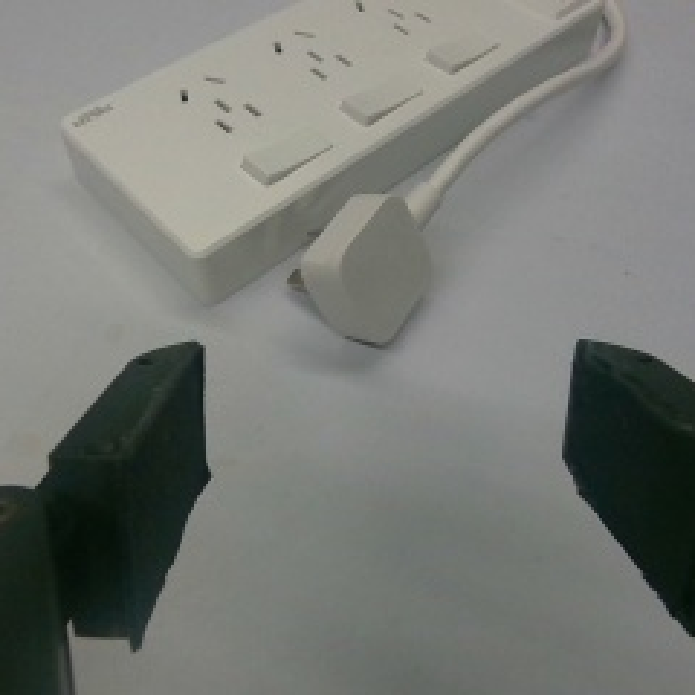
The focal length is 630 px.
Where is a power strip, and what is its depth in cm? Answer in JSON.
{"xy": [302, 114], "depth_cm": 22.1}
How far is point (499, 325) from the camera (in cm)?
20.3
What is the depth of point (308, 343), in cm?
19.9
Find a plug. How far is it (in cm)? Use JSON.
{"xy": [363, 276], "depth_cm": 17.7}
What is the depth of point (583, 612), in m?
0.156
